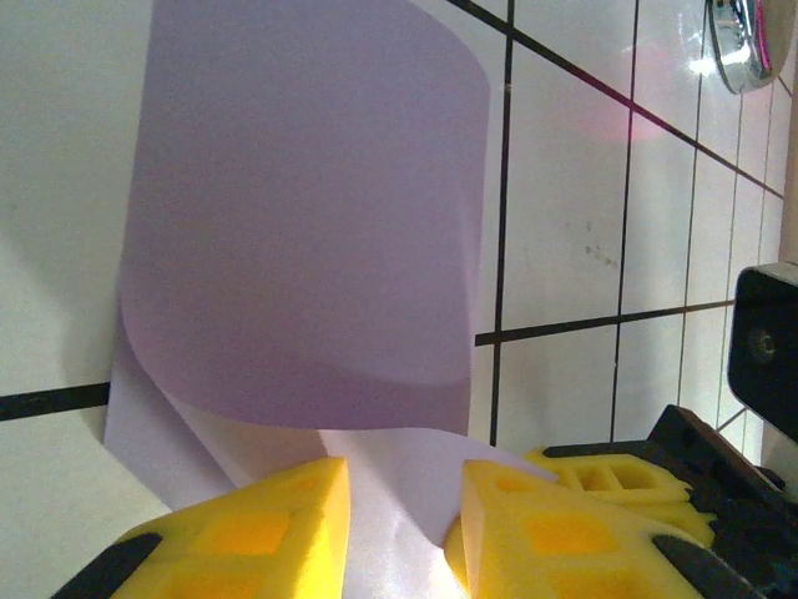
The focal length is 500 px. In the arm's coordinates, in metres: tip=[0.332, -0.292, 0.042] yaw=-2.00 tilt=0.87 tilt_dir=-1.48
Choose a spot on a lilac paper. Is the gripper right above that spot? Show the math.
Lilac paper: pixel (301, 261)
Going straight down, the gripper lands at: (305, 440)
Error right in the image ≈ -0.001 m
Error up in the image ≈ 0.043 m
Image right, in the arm's axes = (cos(yaw), sin(yaw)) = (cos(-2.00), sin(-2.00)) = (-0.416, -0.909)
Image up, in the arm's axes = (-sin(yaw), cos(yaw)) = (0.909, -0.416)
Move = error right × image right + error up × image up = -0.001 × (-0.416, -0.909) + 0.043 × (0.909, -0.416) = (0.040, -0.017) m
New position = tip + move = (0.332, -0.292) + (0.040, -0.017) = (0.372, -0.309) m
Length of the move = √(0.040² + (-0.017)²) = 0.043 m
Lined up (within 0.02 m)? 0.043 ≥ 0.02, so no
